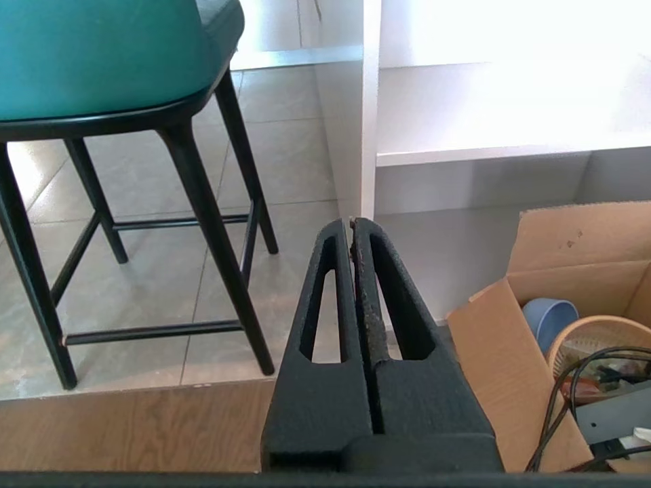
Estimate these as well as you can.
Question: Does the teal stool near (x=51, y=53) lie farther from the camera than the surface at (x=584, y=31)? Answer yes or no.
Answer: No.

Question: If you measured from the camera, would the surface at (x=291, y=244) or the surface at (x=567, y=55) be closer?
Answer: surface at (x=567, y=55)

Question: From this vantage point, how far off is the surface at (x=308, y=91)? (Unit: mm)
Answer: 1929

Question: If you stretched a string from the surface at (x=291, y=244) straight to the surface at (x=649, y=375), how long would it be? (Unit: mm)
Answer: 782

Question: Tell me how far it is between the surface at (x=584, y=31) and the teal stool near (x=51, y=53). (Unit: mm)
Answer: 839

